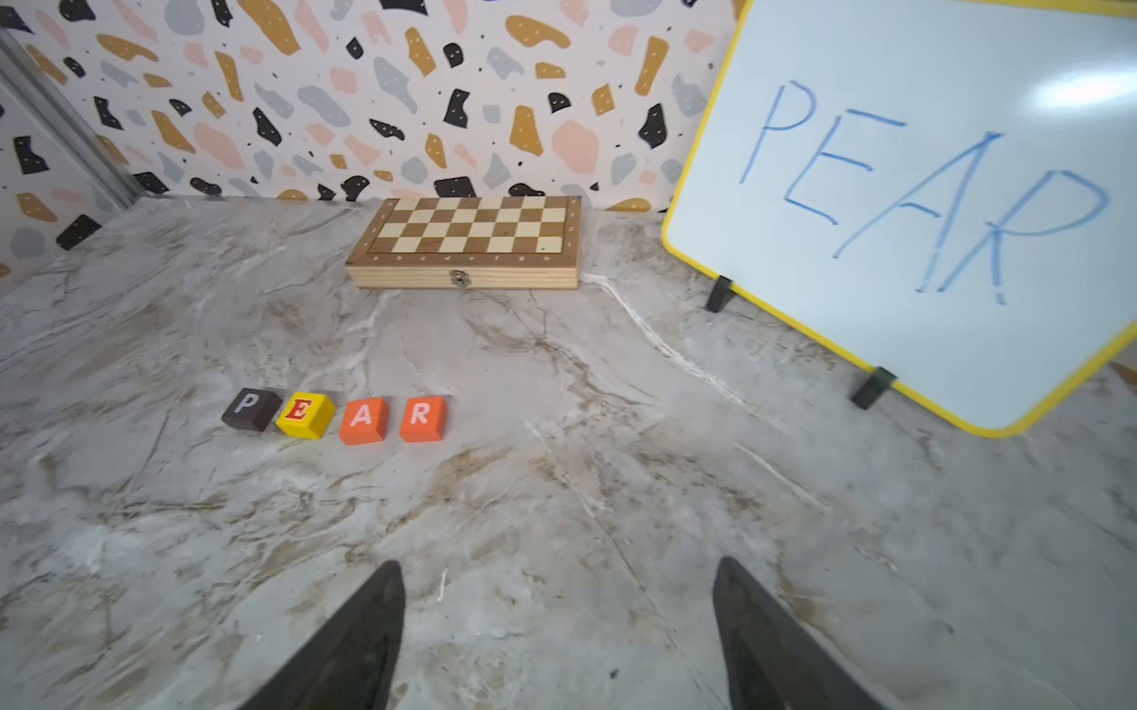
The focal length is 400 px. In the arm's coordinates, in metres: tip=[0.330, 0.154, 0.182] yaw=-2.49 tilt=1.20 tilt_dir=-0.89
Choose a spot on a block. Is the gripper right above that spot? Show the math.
Block: at (250, 410)
Where the gripper would land: (583, 672)
Gap right in the picture ≈ -0.264 m
Gap up in the picture ≈ 0.157 m
Picture right, in the arm's axes = (cos(yaw), sin(yaw)) = (cos(-2.49), sin(-2.49)) = (-0.795, -0.606)
Picture up, in the arm's axes = (-sin(yaw), cos(yaw)) = (0.606, -0.795)
Move = gap right × picture right + gap up × picture up = -0.264 × (-0.795, -0.606) + 0.157 × (0.606, -0.795) = (0.305, 0.035) m
New position = tip + move = (0.330, 0.154) + (0.305, 0.035) = (0.635, 0.189) m
Length of the move = √(0.305² + 0.035²) = 0.307 m
Lined up (within 0.02 m)? 0.307 ≥ 0.02, so no
